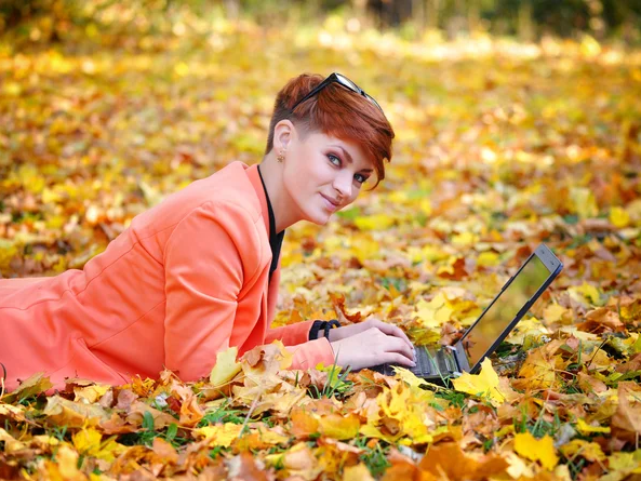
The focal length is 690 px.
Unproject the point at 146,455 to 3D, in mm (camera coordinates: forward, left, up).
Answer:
(1734, 435, -538)

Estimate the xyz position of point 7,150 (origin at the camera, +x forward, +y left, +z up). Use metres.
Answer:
(5.45, 2.46, 0.71)

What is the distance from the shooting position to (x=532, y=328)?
2633 millimetres

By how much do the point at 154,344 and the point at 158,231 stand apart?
0.37 meters

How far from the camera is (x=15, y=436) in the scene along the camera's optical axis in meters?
1.82

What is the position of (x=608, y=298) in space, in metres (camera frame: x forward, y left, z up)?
(3.07, -1.28, -0.26)

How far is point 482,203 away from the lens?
4.90 metres

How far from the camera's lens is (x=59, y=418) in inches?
72.3

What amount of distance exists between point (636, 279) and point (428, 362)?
62.0 inches

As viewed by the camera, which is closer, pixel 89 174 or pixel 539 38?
pixel 89 174

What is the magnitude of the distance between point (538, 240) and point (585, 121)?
123 inches

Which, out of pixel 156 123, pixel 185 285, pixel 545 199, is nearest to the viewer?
pixel 185 285

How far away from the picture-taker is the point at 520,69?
27.8 ft

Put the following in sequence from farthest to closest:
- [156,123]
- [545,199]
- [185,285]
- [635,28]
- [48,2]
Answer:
[635,28]
[48,2]
[156,123]
[545,199]
[185,285]

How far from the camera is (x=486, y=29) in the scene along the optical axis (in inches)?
457

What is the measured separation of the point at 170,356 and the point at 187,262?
31cm

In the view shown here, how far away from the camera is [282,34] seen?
33.0ft

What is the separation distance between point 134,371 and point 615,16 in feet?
33.2

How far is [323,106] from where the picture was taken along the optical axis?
2.17m

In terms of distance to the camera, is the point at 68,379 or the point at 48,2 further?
the point at 48,2

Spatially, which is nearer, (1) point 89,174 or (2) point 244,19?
(1) point 89,174

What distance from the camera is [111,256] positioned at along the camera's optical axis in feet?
7.24

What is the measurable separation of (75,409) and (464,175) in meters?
4.21
